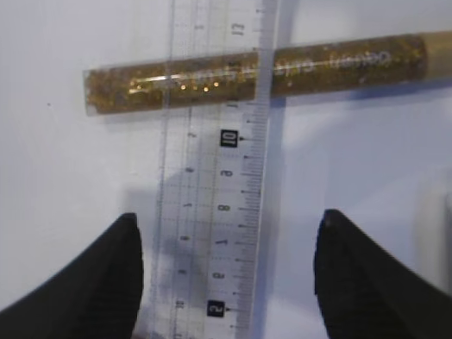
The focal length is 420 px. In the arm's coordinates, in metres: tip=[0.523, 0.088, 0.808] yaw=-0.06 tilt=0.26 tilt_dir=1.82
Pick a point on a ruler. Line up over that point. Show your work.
Ruler: at (221, 160)
Where the gripper would land: (226, 222)
Error right in the picture ~ -0.002 m
Error up in the picture ~ 0.018 m
Picture right, in the arm's axes = (cos(yaw), sin(yaw)) = (cos(-0.06), sin(-0.06)) = (0.998, -0.060)
Picture up, in the arm's axes = (-sin(yaw), cos(yaw)) = (0.060, 0.998)
Move = error right * picture right + error up * picture up = -0.002 * (0.998, -0.060) + 0.018 * (0.060, 0.998) = (-0.001, 0.018) m
New position = tip + move = (0.523, 0.088) + (-0.001, 0.018) = (0.522, 0.106) m
Length of the move = sqrt((-0.001)**2 + 0.018**2) = 0.018 m
Lined up to begin with (within 0.02 m)? 0.018 < 0.02, so yes
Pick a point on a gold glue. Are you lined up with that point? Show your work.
Gold glue: at (254, 73)
Where the gripper would land: (226, 222)
Error right in the picture ~ 0.007 m
Error up in the picture ~ 0.043 m
Picture right, in the arm's axes = (cos(yaw), sin(yaw)) = (cos(-0.06), sin(-0.06)) = (0.998, -0.060)
Picture up, in the arm's axes = (-sin(yaw), cos(yaw)) = (0.060, 0.998)
Move = error right * picture right + error up * picture up = 0.007 * (0.998, -0.060) + 0.043 * (0.060, 0.998) = (0.010, 0.042) m
New position = tip + move = (0.523, 0.088) + (0.010, 0.042) = (0.533, 0.130) m
Length of the move = sqrt(0.010**2 + 0.042**2) = 0.043 m
Lined up (within 0.02 m)? 0.043 >= 0.02, so no
